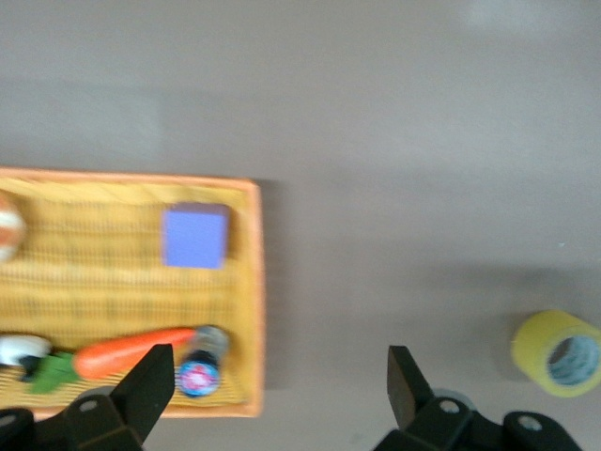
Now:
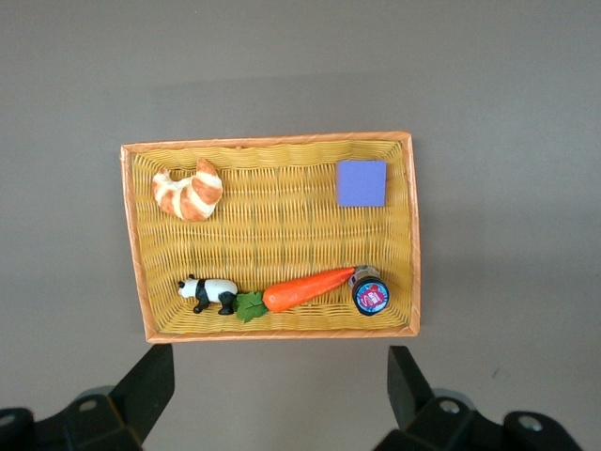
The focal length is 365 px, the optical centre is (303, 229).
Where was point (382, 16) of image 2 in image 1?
[244, 25]
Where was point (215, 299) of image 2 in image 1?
[14, 362]
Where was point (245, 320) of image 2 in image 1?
[50, 391]
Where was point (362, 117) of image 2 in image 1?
[214, 149]
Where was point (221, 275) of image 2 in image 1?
[28, 328]
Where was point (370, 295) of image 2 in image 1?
[194, 377]
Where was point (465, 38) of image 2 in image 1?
[343, 66]
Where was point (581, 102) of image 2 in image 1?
[466, 157]
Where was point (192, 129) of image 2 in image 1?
out of view
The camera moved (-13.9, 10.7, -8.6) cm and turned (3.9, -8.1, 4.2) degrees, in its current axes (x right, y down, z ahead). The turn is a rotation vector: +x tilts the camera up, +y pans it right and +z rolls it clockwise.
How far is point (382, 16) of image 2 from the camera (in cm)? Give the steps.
In image 1: (244, 25)
Lens distortion: small
With the camera's turn undone = (244, 25) rotated by (-3.9, 8.1, -4.2) degrees = (284, 62)
Parallax in x = 284 - 382 = -98 px
Pixels from centre = 284 - 303 = -19 px
Depth = (focal length * move right - pixels from centre * move ahead) / parallax = (365 * (-13.9) - (-19) * (-8.6)) / (-98) = (-5073.5 - 163.4) / (-98) = -5236.9 / (-98) = 53.4 cm
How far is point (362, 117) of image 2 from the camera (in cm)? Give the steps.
In image 1: (214, 149)
Lens distortion: small
With the camera's turn undone = (214, 149) rotated by (-3.9, 8.1, -4.2) degrees = (263, 181)
Parallax in x = 263 - 362 = -99 px
Pixels from centre = 263 - 303 = -40 px
Depth = (focal length * move right - pixels from centre * move ahead) / parallax = (365 * (-13.9) - (-40) * (-8.6)) / (-99) = (-5073.5 - 344) / (-99) = -5417.5 / (-99) = 54.7 cm
